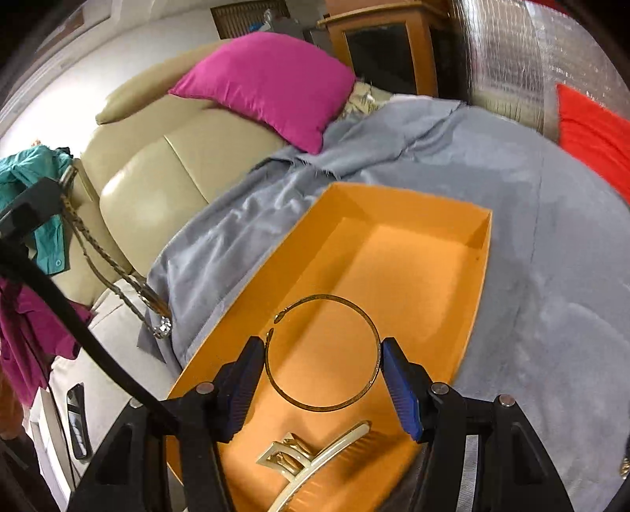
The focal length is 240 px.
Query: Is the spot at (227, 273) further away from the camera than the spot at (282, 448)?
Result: yep
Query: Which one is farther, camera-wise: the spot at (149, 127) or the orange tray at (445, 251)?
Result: the spot at (149, 127)
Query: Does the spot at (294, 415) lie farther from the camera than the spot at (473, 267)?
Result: nope
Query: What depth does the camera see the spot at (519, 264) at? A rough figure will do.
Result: 0.23 m
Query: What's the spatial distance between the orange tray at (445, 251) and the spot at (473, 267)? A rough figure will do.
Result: 0.04 m
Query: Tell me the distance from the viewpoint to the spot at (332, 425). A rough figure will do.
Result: 0.18 m
